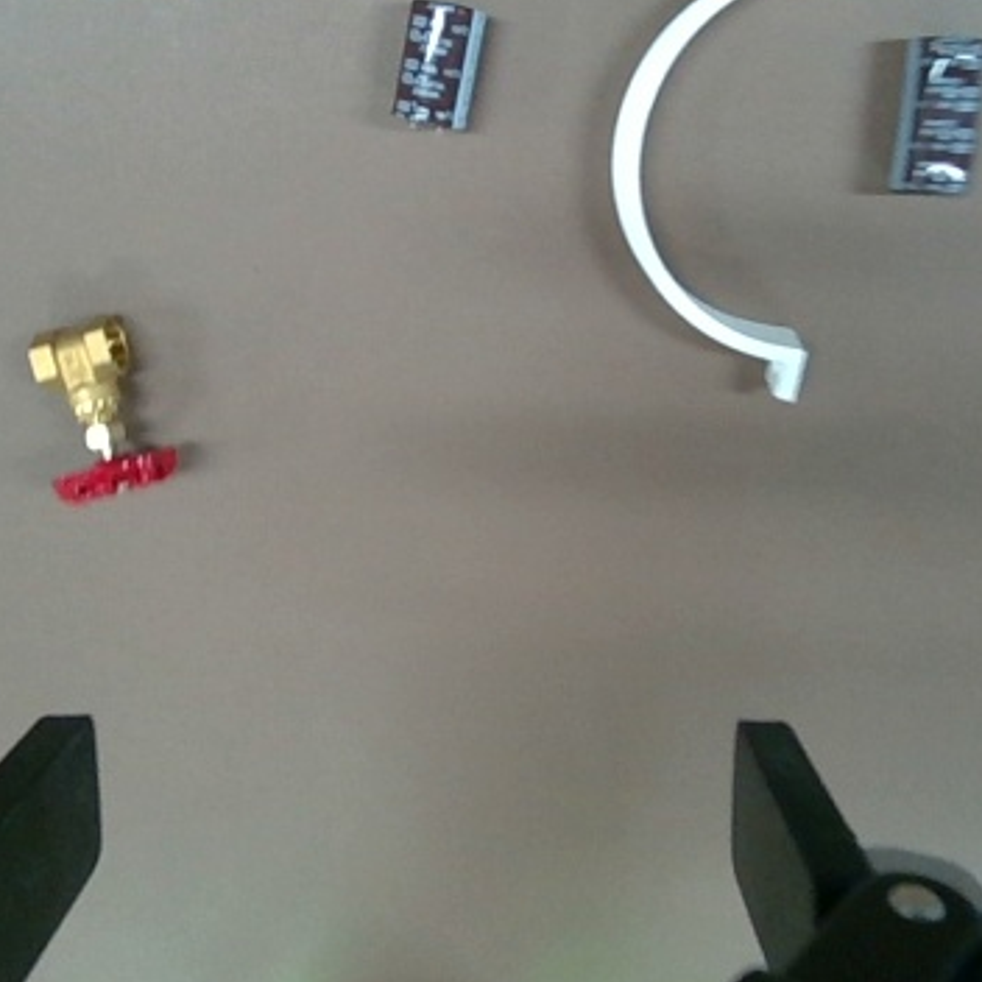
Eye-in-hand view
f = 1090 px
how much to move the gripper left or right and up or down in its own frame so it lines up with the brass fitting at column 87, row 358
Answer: Left 15.5 centimeters, then up 4.3 centimeters.
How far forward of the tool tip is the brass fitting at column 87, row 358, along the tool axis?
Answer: 29.0 centimeters.
